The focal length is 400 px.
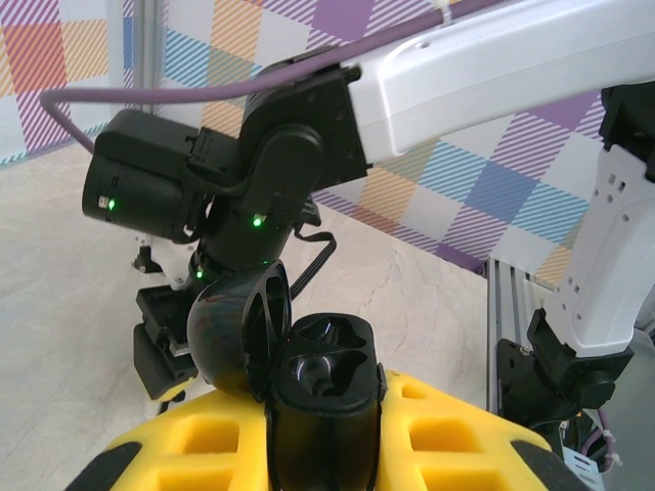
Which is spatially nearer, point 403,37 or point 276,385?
point 276,385

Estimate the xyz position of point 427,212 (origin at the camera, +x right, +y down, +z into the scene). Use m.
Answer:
(0.195, -0.064, 0.741)

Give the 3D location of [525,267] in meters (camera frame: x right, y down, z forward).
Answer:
(0.373, 0.038, 0.731)

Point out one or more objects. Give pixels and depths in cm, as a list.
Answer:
- charging case [322, 384]: 8.4 cm

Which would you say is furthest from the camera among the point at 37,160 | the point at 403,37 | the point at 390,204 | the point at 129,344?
the point at 390,204

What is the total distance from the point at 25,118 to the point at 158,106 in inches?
10.40

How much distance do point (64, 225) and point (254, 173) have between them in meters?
0.407

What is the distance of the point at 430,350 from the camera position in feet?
1.689

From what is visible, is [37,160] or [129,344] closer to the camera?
[129,344]

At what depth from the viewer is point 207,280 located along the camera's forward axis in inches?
10.76

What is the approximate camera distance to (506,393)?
481 mm

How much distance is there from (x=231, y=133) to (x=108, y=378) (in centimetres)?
54.9

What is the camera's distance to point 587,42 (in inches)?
7.82

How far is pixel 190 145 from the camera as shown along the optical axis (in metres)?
0.236

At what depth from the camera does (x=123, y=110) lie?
23.8 cm

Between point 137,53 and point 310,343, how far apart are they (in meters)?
0.820

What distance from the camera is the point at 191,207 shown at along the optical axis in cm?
24.1

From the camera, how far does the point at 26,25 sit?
1.763ft
